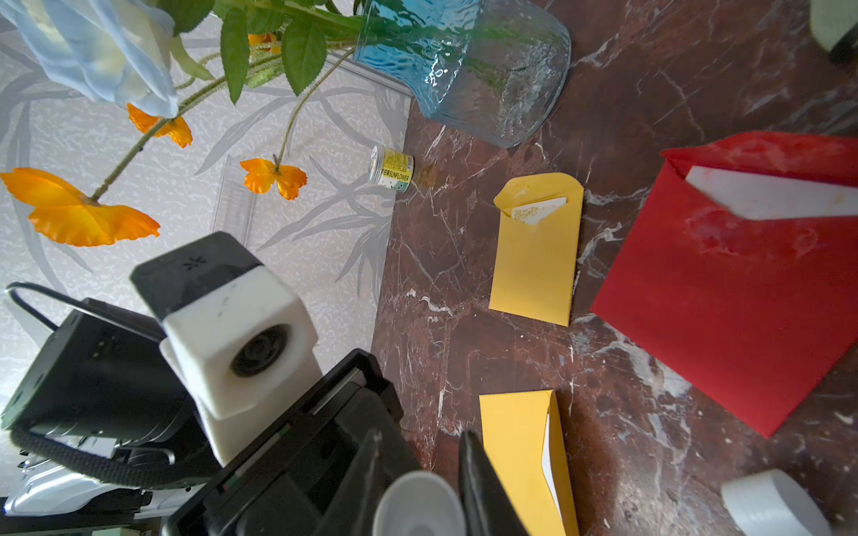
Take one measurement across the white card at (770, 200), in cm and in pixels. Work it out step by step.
Real size ~ 2.1 cm
Edges: (768, 219), (774, 176)
Size in pixels = sqrt((774 - 768)**2 + (219 - 176)**2) = 43 px
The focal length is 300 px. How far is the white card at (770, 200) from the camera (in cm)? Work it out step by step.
Distance = focal length * real size / size in pixels = 300 * 2.1 / 43 = 14.7 cm
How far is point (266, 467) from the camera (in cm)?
12.1
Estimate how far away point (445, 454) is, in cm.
39.7
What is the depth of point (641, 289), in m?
0.204
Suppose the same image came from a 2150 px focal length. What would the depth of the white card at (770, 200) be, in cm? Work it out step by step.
Distance = focal length * real size / size in pixels = 2150 * 2.1 / 43 = 105.0 cm
